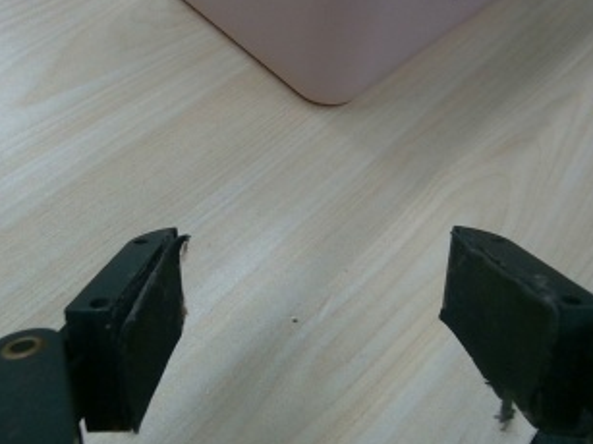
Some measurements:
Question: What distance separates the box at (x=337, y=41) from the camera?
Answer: 16.8 centimetres

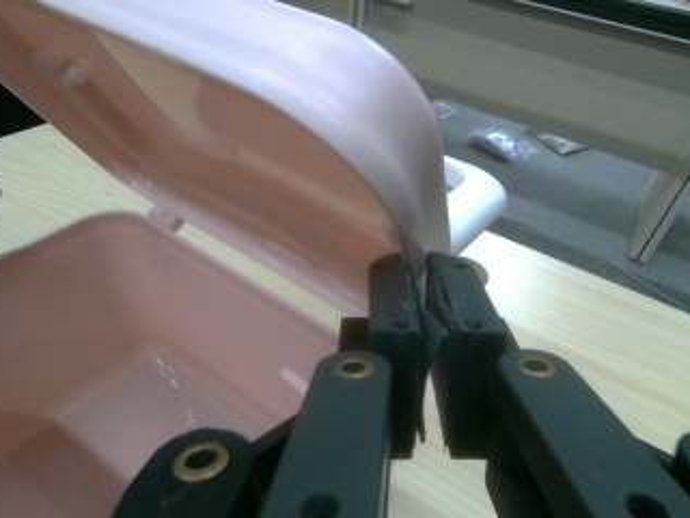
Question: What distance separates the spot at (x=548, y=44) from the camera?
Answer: 135.9 centimetres

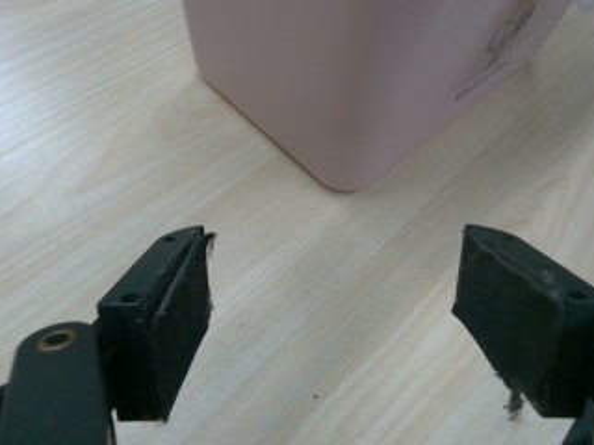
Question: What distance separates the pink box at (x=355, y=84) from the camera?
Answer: 15.8 centimetres

